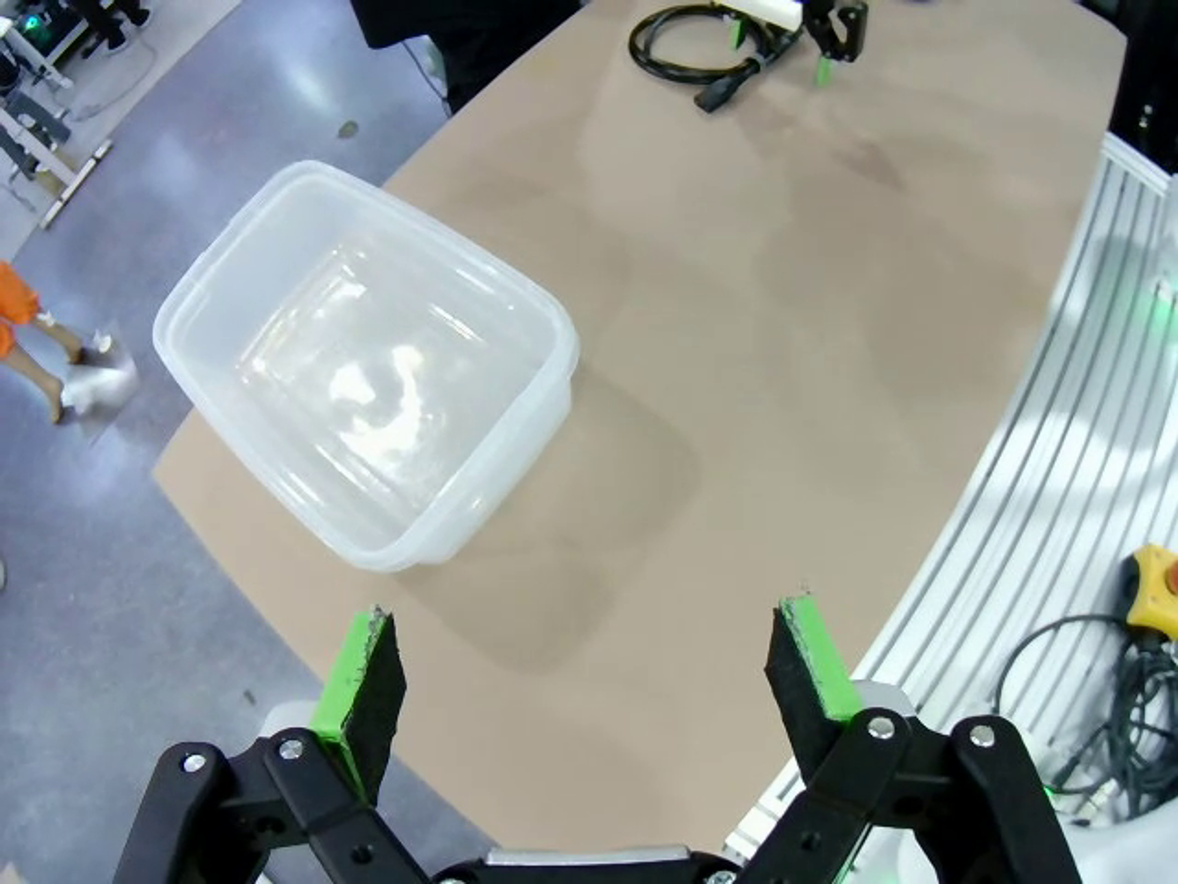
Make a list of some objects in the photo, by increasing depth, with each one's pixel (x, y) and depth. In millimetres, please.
clear plastic container: [385, 376]; 540 mm
coiled black cable: [772, 43]; 594 mm

